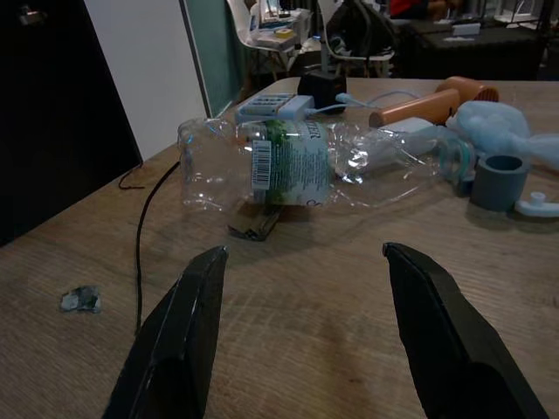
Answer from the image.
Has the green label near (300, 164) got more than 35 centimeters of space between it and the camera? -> No.
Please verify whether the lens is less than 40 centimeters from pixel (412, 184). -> Yes.
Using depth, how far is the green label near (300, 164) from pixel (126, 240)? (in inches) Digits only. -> 5.4
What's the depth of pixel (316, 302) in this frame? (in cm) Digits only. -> 18.6
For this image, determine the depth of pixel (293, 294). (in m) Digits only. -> 0.192
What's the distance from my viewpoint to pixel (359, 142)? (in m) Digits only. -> 0.262
